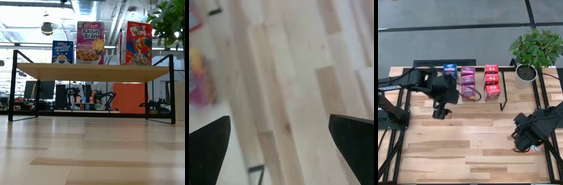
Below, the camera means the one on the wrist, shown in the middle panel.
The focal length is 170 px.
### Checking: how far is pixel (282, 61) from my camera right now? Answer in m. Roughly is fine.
0.41 m.

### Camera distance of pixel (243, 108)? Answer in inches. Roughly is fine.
16 in.

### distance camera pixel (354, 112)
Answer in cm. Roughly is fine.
40 cm.

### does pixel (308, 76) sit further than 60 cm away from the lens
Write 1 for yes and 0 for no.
0

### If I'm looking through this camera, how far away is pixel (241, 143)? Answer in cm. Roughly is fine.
39 cm.

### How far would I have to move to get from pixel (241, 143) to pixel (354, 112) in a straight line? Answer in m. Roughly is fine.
0.27 m.

